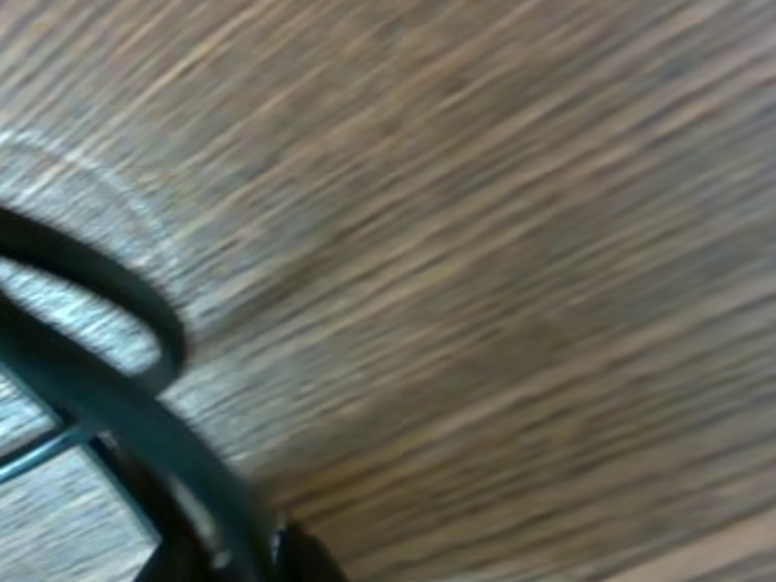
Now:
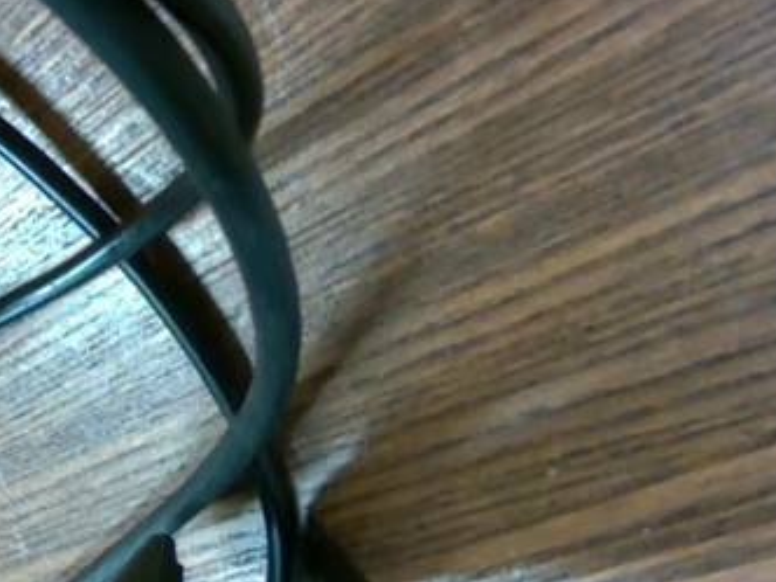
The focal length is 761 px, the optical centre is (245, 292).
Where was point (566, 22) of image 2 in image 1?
[396, 257]
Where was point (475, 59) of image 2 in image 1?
[329, 282]
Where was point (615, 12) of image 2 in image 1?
[432, 251]
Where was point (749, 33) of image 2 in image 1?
[530, 270]
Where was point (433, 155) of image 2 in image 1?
[302, 354]
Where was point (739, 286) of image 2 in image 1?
[548, 460]
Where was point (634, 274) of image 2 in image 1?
[467, 450]
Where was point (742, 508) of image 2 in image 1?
out of view
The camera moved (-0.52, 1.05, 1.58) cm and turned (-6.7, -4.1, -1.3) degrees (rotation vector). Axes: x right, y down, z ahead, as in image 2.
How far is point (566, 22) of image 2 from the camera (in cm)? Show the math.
Same point in image 1: (396, 257)
Lens distortion: small
Without the rotation = (396, 257) rotated by (6.7, 4.1, 1.3) degrees = (458, 170)
Disparity in y = 170 − 22 = 148 px
Pixels from centre = 170 − 292 = -122 px
Depth = (focal length × move down − pixels from centre × move ahead) / disparity = (761 × 1.05 − (-122) × 1.58) / 148 = (799.05 − (-192.76)) / 148 = 991.81 / 148 = 6.7 cm
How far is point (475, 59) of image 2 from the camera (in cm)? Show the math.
Same point in image 1: (329, 282)
Lens distortion: small
Without the rotation = (329, 282) rotated by (6.7, 4.1, 1.3) degrees = (387, 194)
Disparity in y = 194 − 59 = 135 px
Pixels from centre = 194 − 292 = -98 px
Depth = (focal length × move down − pixels from centre × move ahead) / disparity = (761 × 1.05 − (-98) × 1.58) / 135 = (799.05 − (-154.84)) / 135 = 953.89 / 135 = 7.1 cm
